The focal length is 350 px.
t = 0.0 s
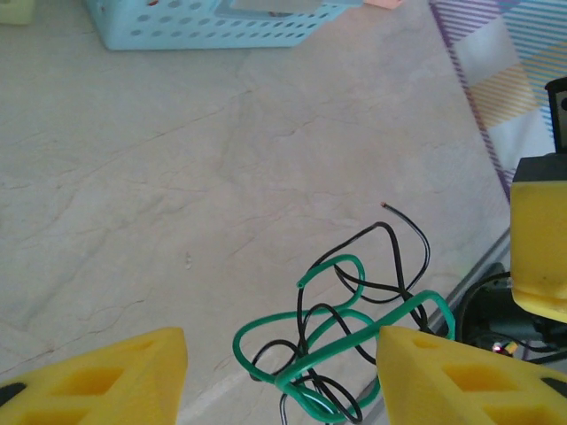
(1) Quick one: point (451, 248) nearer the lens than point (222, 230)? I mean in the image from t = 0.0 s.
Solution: No
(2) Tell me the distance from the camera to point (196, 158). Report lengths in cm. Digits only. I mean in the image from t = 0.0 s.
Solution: 25.6
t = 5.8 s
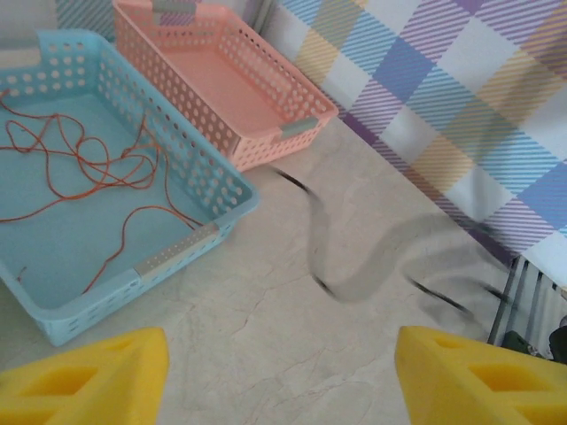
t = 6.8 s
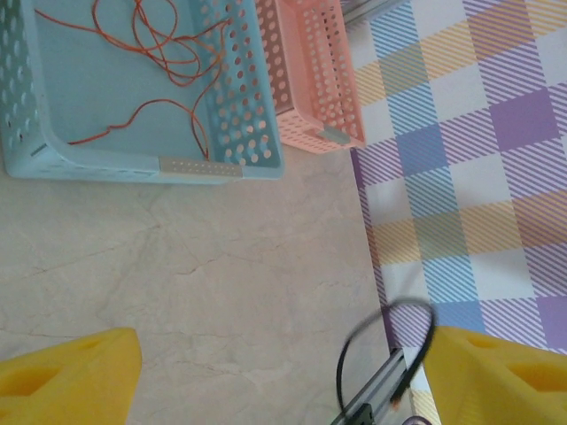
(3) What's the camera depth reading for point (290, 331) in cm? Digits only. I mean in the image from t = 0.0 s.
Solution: 26.9
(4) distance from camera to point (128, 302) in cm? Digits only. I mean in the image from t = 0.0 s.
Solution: 20.5
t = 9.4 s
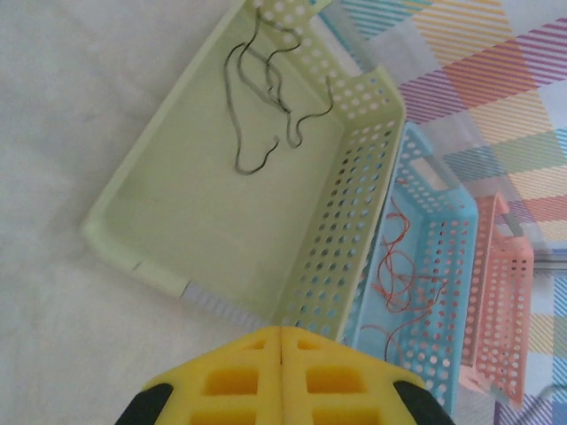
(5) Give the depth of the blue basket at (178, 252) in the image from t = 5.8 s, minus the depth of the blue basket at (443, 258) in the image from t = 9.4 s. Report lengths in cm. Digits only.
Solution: -22.0
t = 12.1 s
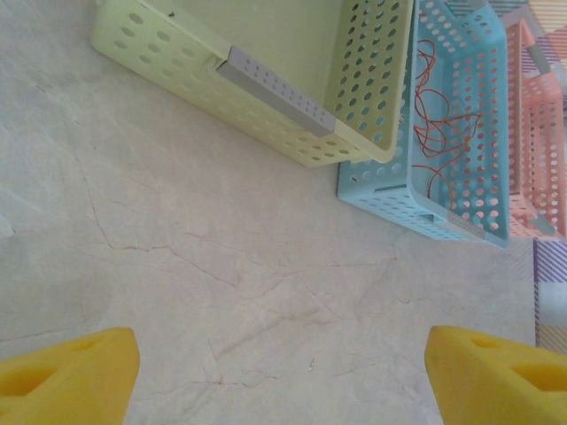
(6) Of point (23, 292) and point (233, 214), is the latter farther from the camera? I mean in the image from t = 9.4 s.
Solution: Yes
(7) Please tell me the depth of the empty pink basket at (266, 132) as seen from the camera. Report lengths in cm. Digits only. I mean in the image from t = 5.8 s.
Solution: 41.6
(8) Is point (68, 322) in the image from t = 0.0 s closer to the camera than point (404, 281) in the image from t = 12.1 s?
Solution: Yes
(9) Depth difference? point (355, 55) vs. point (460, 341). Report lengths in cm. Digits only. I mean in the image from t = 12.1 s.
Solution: 24.6
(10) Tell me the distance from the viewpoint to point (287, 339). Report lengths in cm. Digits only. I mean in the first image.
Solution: 26.5
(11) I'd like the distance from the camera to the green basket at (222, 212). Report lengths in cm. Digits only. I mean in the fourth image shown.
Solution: 31.3
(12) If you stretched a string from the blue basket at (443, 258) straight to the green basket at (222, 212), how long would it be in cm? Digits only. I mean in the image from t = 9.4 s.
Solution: 33.9
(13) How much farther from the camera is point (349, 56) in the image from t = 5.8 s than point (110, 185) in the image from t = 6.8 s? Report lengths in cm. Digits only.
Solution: 43.2
